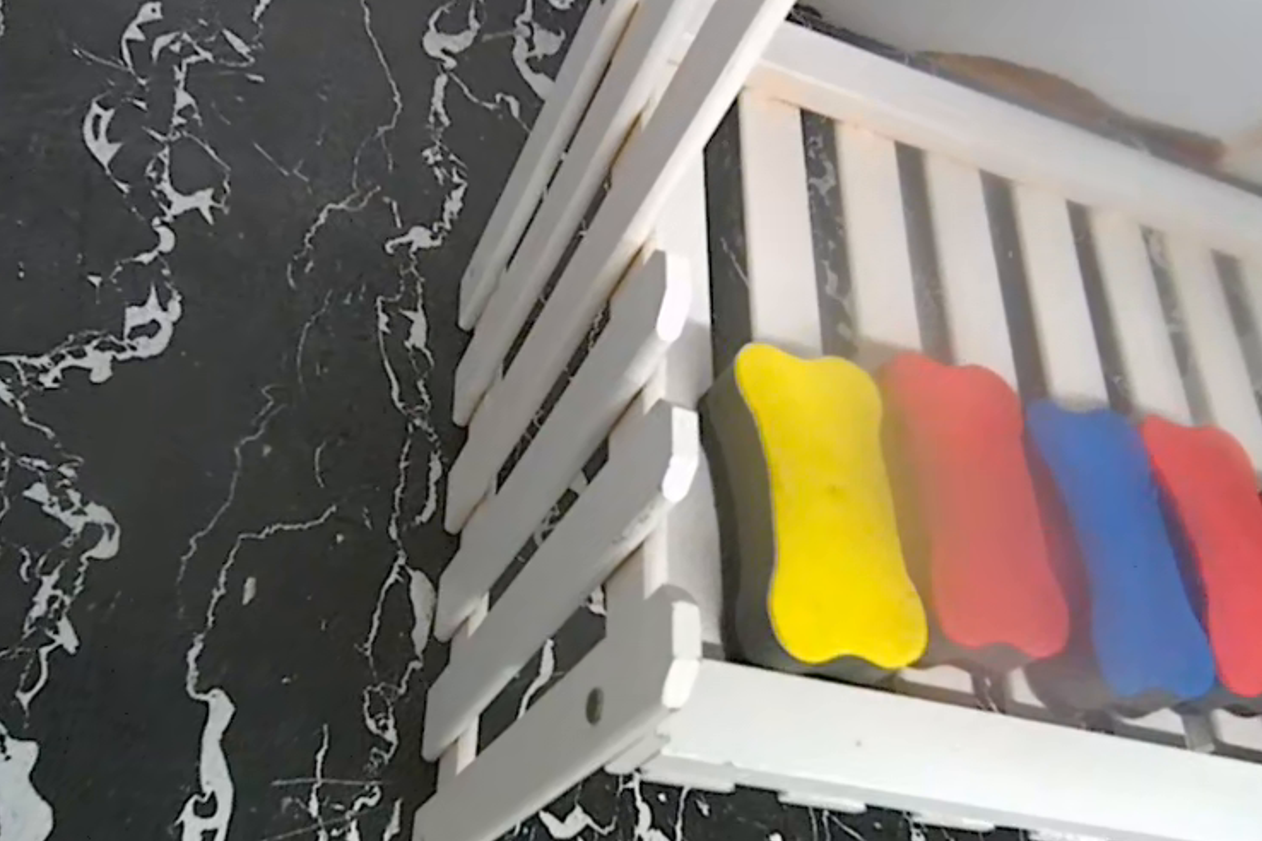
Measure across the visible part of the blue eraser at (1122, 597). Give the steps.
Actual size ~ 7.2 cm
Edges: (1119, 414), (1124, 706)
Size in pixels = sqrt((1124 - 1119)**2 + (706 - 414)**2) = 292 px
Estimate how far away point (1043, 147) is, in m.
0.351
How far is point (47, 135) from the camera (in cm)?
39.6
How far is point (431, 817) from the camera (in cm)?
32.1
